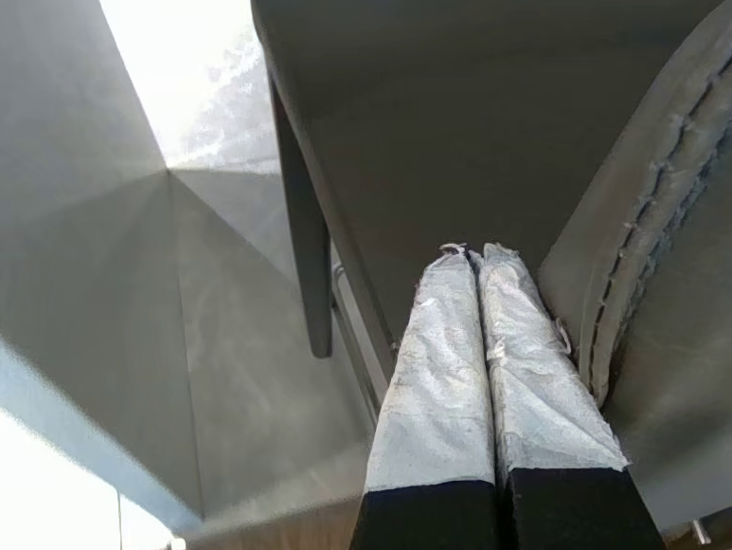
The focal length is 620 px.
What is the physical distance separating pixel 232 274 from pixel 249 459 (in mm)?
301

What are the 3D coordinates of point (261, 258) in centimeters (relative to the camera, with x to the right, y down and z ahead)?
(-16.6, -2.6, 101.5)

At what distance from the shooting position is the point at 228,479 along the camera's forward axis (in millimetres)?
823

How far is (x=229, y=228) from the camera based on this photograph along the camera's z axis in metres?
1.045

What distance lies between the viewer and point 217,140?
3.727 ft

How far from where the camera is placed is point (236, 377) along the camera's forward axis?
902mm

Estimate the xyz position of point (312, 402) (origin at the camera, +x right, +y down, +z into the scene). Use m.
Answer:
(-0.075, 0.183, 0.885)

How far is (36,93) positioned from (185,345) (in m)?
0.406

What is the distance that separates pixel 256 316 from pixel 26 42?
18.11 inches

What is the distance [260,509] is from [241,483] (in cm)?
4.4

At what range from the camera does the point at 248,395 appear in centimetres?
88.8

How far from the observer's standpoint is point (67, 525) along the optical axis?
31.02 inches

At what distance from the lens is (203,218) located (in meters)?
1.055

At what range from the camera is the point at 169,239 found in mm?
1005

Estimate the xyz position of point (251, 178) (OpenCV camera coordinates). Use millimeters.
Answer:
(-196, -165, 1096)

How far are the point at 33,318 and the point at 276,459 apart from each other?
0.428 meters

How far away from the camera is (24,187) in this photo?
0.548m

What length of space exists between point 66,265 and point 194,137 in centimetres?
57.5
